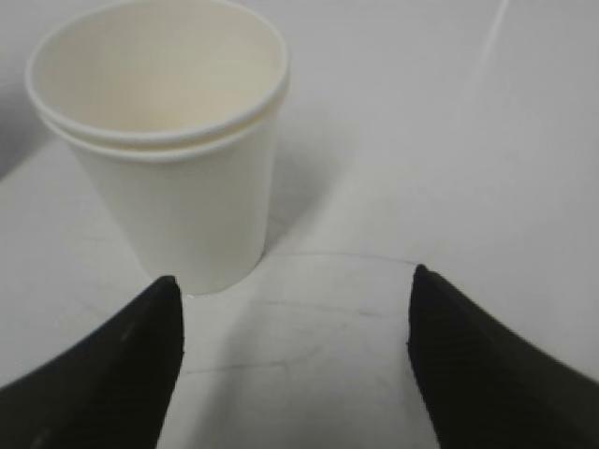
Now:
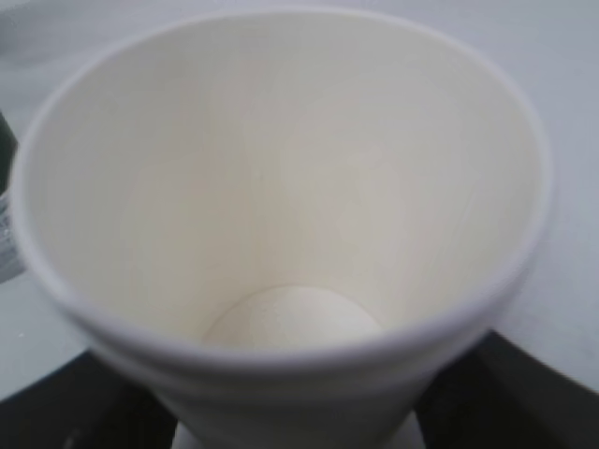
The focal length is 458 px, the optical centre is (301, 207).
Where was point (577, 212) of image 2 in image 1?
[357, 106]
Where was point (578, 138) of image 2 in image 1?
[357, 59]
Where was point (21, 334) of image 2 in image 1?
out of view
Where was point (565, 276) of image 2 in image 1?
[351, 144]
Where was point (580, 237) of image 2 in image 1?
[359, 120]
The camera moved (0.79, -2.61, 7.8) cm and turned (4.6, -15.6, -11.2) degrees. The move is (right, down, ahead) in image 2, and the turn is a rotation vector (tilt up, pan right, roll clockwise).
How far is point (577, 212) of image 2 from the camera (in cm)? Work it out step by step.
In image 1: (357, 106)
Lens distortion: small
Corrected for the turn = (357, 106) rotated by (-4.6, 15.6, 11.2) degrees = (506, 164)
Parallax in x = 506 − 577 = -71 px
Pixels from centre = 506 − 301 = 205 px
Depth = (focal length × move right − pixels from centre × move ahead) ÷ parallax = (458 × 0.79 − 205 × 7.8) ÷ (-71) = (361.82 − 1599) ÷ (-71) = -1237.18 ÷ (-71) = 17.4 cm
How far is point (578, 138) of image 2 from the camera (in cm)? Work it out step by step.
In image 1: (357, 59)
Lens distortion: small
Corrected for the turn = (357, 59) rotated by (-4.6, 15.6, 11.2) degrees = (515, 115)
Parallax in x = 515 − 578 = -63 px
Pixels from centre = 515 − 301 = 214 px
Depth = (focal length × move right − pixels from centre × move ahead) ÷ parallax = (458 × 0.79 − 214 × 7.8) ÷ (-63) = (361.82 − 1669.2) ÷ (-63) = -1307.38 ÷ (-63) = 20.8 cm
